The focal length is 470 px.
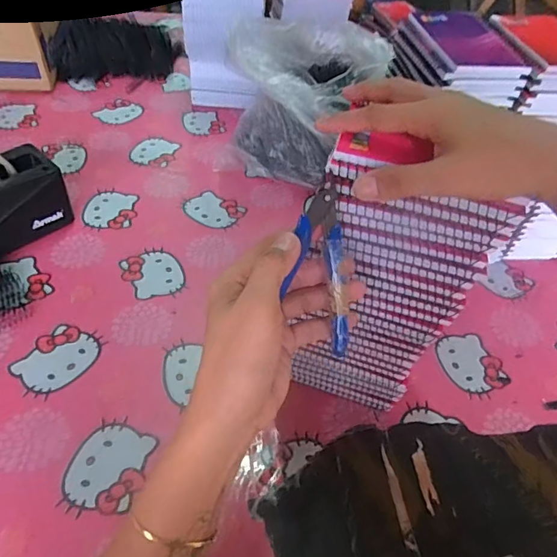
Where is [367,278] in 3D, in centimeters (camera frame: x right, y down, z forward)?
(7.1, 0.0, 37.5)

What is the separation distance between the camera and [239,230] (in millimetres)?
676

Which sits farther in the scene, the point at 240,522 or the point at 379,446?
the point at 379,446

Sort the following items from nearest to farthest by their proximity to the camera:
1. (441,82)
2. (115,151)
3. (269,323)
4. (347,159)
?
(269,323) → (347,159) → (441,82) → (115,151)

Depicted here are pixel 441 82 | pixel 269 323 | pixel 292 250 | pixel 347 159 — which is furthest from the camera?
pixel 441 82

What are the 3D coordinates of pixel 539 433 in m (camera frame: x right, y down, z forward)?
(0.281, 0.167, 0.509)

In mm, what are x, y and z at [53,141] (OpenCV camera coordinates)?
(-377, -231, 794)

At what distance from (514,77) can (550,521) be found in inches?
16.92

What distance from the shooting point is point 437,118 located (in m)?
0.30

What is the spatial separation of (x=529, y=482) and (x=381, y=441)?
0.15 m

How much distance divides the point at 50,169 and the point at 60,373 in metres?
0.26

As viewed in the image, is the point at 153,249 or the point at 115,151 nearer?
the point at 153,249

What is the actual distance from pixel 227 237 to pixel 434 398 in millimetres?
340

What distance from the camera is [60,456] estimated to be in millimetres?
448

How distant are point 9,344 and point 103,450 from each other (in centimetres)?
17.3

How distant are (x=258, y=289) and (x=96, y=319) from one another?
1.164 ft

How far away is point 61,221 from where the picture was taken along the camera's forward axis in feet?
2.12

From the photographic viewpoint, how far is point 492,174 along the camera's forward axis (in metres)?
0.28

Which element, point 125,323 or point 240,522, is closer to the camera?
point 240,522

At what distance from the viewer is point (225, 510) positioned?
0.43 metres

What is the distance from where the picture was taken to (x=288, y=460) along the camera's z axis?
46.7 cm

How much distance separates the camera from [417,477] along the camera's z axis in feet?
1.53

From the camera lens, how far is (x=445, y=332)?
0.59 meters
